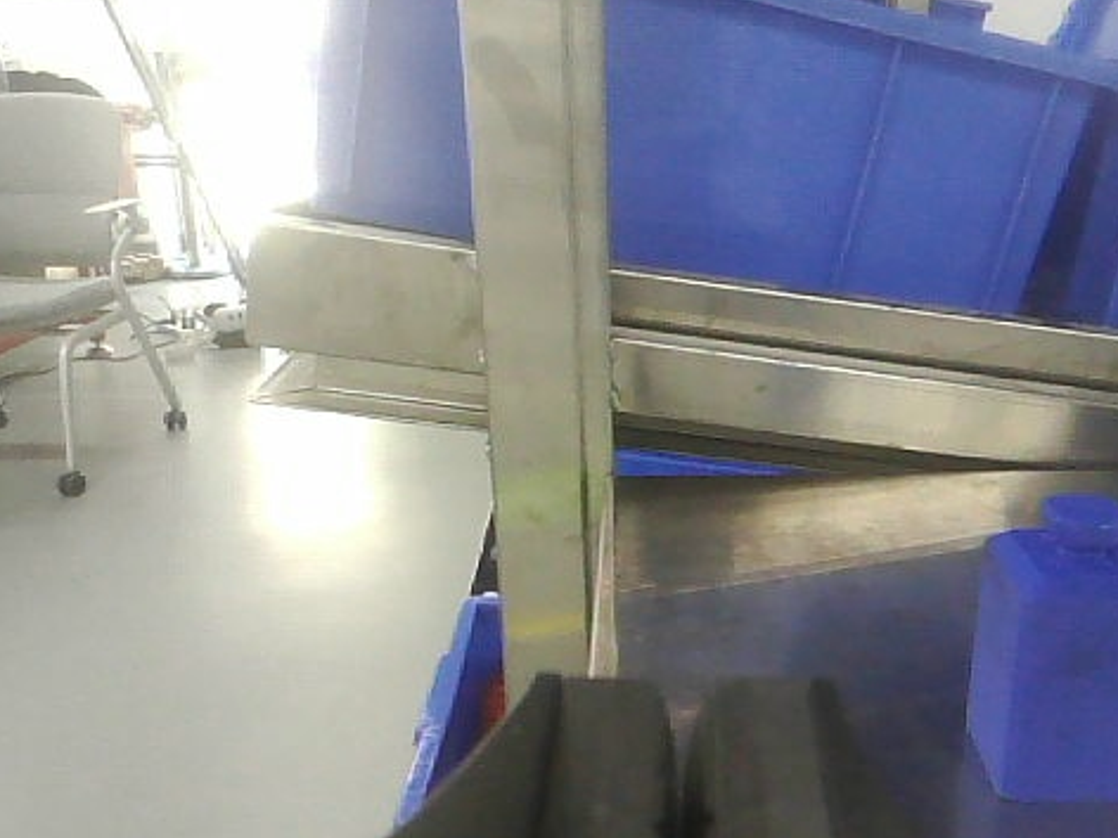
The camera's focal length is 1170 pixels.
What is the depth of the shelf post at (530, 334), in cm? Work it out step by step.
Actual span ≈ 6.1 cm
Edges: (483, 336), (609, 332)
Apparent span = sqrt((609 - 483)^2 + (336 - 332)^2) = 126 px
Distance from the camera = focal length * actual span / apparent span = 1170 * 6.1 / 126 = 56.6 cm
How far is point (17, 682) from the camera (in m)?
1.809
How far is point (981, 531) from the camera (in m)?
0.537
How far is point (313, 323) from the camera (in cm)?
61.6
